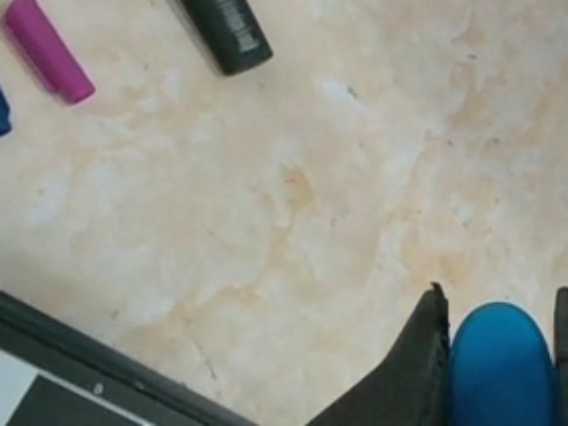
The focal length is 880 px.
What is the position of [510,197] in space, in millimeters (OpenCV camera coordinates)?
(114, -8, 435)

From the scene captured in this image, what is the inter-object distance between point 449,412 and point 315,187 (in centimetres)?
30.1

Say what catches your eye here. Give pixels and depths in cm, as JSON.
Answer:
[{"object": "blue cap", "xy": [506, 408], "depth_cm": 11.1}]

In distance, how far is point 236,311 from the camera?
36.1cm

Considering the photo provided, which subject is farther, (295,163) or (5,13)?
(295,163)

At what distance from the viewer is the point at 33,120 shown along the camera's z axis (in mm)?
350

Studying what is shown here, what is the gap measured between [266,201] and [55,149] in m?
0.082

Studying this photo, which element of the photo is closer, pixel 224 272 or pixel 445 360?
pixel 445 360

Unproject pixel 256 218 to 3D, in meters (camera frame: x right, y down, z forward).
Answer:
(-0.009, 0.002, 0.376)

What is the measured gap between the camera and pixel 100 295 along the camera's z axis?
34.3 centimetres

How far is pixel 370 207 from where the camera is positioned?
0.399 meters

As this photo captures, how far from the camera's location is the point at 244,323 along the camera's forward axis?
0.362m

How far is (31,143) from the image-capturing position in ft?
1.140

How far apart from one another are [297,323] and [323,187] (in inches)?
2.42

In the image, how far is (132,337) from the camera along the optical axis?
0.343 m

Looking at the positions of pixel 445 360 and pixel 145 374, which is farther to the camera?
pixel 145 374

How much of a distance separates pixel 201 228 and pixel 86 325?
2.23 inches

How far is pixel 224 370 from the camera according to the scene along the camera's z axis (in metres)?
0.353
